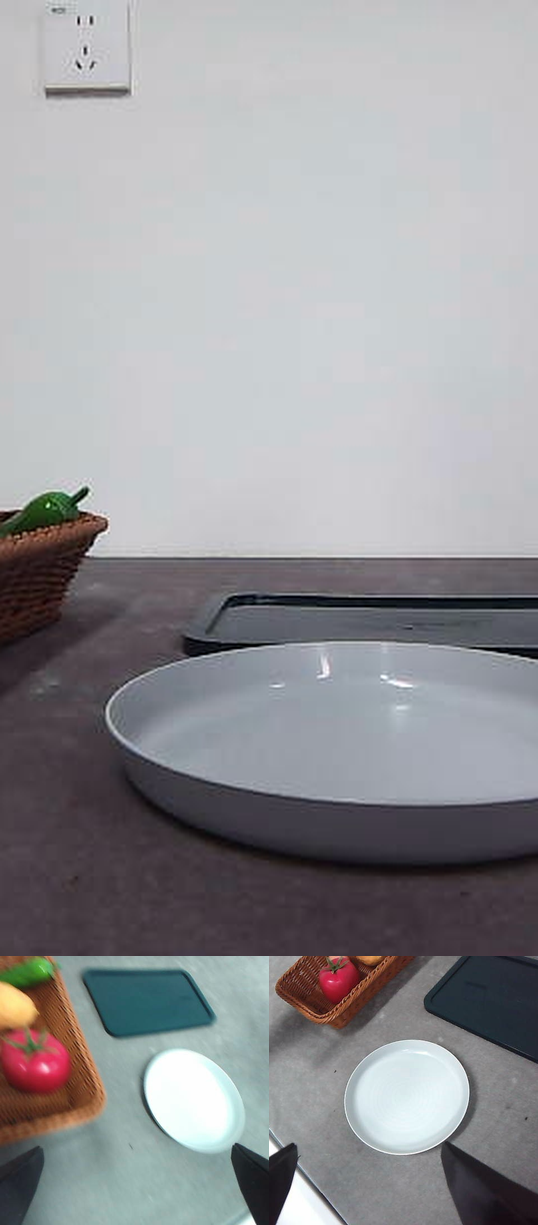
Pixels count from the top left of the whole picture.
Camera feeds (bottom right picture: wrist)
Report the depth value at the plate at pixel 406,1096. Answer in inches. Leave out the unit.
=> 15.1
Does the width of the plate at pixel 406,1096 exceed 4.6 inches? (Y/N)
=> Y
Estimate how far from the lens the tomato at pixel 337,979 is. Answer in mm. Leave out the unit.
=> 462
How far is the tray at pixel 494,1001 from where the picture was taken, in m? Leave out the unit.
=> 0.403
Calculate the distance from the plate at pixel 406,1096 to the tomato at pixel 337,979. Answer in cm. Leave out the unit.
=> 25.3
